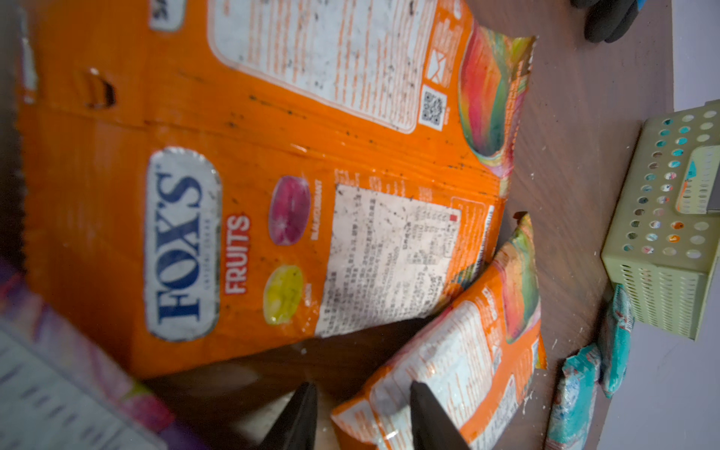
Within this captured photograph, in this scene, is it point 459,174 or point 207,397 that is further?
point 459,174

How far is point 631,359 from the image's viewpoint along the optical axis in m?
0.568

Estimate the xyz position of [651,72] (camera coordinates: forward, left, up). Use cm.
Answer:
(34.5, -39.6, 22.0)

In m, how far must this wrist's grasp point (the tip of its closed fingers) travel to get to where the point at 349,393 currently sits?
0.021

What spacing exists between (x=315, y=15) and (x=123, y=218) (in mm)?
65

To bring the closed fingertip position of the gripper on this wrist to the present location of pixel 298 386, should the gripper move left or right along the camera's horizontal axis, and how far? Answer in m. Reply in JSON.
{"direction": "left", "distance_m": 0.024}

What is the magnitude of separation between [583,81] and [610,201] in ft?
0.567

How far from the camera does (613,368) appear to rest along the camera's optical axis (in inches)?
12.39

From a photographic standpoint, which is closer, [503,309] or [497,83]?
[497,83]

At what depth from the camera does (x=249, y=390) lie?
86 mm

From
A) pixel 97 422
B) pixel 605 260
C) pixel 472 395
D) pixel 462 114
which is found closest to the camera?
pixel 97 422

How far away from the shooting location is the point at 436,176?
9.9cm

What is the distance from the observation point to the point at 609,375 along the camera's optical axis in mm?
314

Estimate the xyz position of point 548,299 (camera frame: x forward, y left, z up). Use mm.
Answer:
(240, -178, -48)

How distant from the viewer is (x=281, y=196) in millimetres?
70

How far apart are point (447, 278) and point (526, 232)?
0.069 meters

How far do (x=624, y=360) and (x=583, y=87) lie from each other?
1.116ft

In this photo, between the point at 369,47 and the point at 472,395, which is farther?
the point at 472,395

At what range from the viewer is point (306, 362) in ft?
0.319

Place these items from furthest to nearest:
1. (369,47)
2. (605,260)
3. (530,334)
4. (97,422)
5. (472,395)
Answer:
(605,260) → (530,334) → (472,395) → (369,47) → (97,422)

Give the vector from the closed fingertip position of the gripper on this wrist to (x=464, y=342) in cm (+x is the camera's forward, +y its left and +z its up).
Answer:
(1.7, -4.6, 1.0)

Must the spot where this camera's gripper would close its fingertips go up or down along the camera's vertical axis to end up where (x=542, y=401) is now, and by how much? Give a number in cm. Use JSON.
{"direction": "down", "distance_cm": 10.8}

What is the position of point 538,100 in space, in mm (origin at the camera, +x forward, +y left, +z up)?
(175, -123, 93)

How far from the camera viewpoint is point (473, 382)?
122 mm

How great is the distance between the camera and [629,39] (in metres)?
0.271

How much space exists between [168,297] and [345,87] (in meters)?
0.070

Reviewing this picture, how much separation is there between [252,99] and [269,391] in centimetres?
8.7
